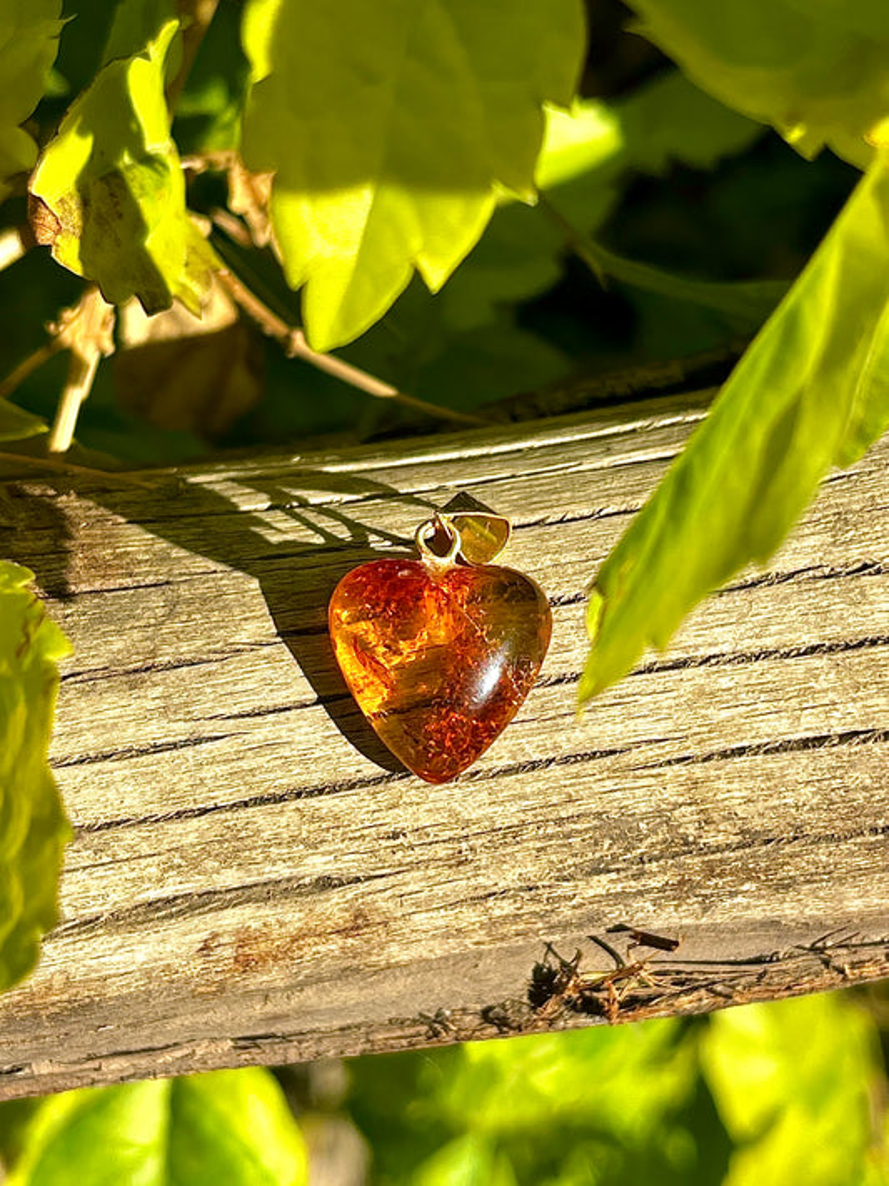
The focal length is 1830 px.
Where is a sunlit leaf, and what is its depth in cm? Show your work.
Pixel: (120, 184)
Edges: (114, 27), (147, 311)
Size in the image = √((147 - 114)² + (311 - 27)²) = 286 px
Physical size ≈ 2.5 cm
Distance from the camera = focal length × physical size / size in the image = 1830 × 2.5 / 286 = 16.0 cm
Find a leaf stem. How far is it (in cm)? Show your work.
Pixel: (329, 361)
Edges: (215, 274), (479, 424)
Size in the image = √((479 - 215)² + (424 - 274)²) = 304 px
Physical size ≈ 3.3 cm
Distance from the camera = focal length × physical size / size in the image = 1830 × 3.3 / 304 = 19.9 cm
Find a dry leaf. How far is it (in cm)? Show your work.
Pixel: (187, 366)
Edges: (117, 352), (261, 381)
Size in the image = √((261 - 117)² + (381 - 352)²) = 147 px
Physical size ≈ 1.8 cm
Distance from the camera = focal length × physical size / size in the image = 1830 × 1.8 / 147 = 22.4 cm
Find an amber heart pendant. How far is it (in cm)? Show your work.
Pixel: (441, 643)
Edges: (421, 776), (461, 516)
Size in the image = √((461 - 421)² + (776 - 516)²) = 263 px
Physical size ≈ 2.5 cm
Distance from the camera = focal length × physical size / size in the image = 1830 × 2.5 / 263 = 17.4 cm
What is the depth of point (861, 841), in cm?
17.2
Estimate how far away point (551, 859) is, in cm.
17.2
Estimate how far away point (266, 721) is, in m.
0.174
